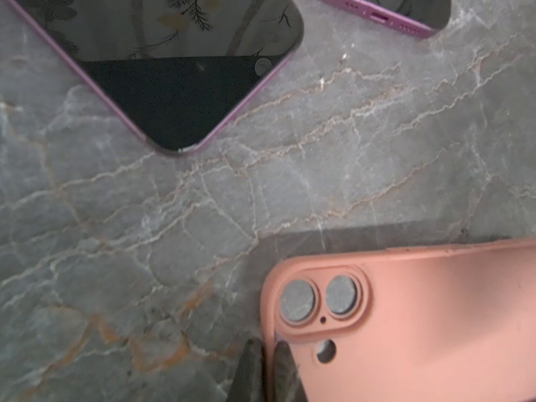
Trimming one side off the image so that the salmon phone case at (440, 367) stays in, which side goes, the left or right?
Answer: Left
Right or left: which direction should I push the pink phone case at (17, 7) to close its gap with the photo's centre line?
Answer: Right
